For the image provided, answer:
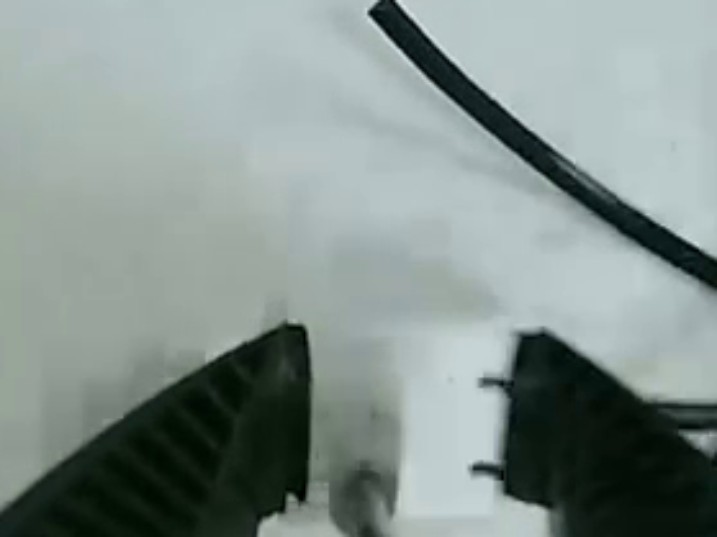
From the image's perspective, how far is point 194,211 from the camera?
212mm

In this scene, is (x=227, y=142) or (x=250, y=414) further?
(x=227, y=142)

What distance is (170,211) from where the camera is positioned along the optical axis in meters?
0.212

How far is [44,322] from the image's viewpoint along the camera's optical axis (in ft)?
0.658

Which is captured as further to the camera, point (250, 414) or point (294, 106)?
point (294, 106)

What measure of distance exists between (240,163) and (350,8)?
4.2cm

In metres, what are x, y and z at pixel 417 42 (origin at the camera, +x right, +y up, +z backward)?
(0.011, 0.042, -0.212)

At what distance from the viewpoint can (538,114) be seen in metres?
0.230

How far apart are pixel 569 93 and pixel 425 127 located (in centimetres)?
3.2

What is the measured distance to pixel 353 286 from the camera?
0.212 m

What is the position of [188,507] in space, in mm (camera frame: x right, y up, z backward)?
(-15, -22, -107)

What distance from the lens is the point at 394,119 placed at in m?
0.226

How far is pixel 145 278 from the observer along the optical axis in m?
0.206

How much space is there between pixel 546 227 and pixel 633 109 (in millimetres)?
34

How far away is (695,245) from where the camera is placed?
21.7 centimetres

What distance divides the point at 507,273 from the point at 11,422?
9.1 centimetres

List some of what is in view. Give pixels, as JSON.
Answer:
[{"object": "white plug", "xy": [435, 427]}]
